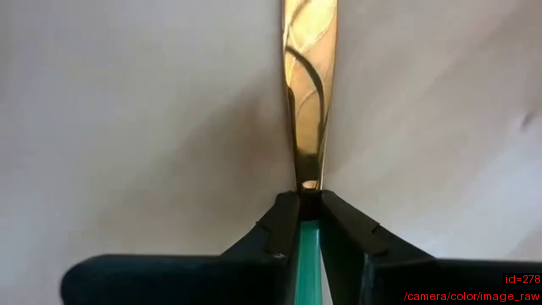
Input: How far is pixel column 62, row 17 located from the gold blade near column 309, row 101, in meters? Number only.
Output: 0.09
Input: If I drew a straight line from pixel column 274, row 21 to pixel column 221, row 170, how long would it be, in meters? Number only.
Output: 0.06
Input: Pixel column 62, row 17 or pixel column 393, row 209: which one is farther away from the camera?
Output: pixel column 393, row 209
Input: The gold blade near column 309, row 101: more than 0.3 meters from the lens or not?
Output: No.
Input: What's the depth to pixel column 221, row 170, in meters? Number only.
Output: 0.11
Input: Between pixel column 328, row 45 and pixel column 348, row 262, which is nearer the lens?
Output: pixel column 348, row 262
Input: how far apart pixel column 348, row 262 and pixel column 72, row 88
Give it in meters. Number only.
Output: 0.11
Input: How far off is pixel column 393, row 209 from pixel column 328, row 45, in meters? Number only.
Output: 0.08
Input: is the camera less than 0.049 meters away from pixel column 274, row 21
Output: No.
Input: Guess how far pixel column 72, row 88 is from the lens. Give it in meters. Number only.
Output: 0.10
